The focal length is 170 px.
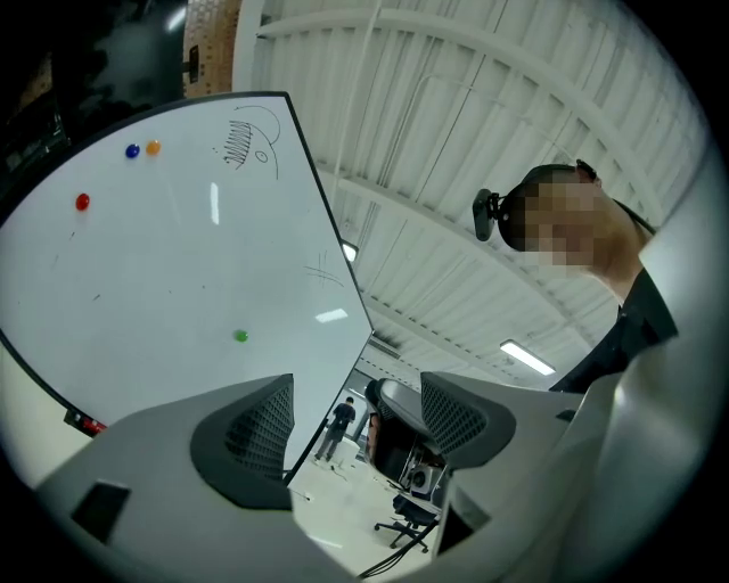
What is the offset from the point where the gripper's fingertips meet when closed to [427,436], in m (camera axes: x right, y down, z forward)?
(0.060, 0.101, 0.033)

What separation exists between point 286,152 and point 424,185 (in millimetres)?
1392

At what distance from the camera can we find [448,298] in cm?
220.4

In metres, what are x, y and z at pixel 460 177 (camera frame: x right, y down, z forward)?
(0.838, -0.979, 1.199)

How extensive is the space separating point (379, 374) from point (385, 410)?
4.563 meters

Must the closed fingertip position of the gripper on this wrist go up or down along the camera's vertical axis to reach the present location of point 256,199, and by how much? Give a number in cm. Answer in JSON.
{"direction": "up", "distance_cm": 28.6}

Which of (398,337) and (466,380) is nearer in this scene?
(466,380)

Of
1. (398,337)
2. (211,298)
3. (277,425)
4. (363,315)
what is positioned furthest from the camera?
(398,337)

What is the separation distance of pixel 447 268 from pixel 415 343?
6.168 feet

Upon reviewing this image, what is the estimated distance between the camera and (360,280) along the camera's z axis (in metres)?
2.811

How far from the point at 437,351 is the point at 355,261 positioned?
7.561 feet

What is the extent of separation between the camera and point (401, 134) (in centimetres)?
115.7

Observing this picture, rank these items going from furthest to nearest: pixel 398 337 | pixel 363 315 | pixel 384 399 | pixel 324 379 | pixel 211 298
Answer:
pixel 398 337 → pixel 363 315 → pixel 324 379 → pixel 211 298 → pixel 384 399

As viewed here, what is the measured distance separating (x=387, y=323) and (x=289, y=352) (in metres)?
2.785

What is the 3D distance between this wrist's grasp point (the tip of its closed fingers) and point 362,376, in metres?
4.547

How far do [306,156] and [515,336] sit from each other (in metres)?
3.145

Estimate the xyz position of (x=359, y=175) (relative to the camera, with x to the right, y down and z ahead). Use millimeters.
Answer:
(-38, -1199, 1594)

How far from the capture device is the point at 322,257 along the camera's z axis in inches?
24.14

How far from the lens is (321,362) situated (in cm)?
68.3

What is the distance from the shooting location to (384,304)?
2.982m

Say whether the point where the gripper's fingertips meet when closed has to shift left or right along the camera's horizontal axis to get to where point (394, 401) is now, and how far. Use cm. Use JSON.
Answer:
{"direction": "right", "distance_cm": 2.2}

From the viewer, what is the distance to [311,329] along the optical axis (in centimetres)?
60.9

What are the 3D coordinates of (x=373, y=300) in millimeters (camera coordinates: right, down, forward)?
(177, 165, 3025)

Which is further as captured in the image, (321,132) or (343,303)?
(321,132)

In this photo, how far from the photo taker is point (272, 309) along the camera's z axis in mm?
461

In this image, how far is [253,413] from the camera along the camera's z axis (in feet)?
0.164

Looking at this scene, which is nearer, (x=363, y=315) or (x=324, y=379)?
(x=324, y=379)
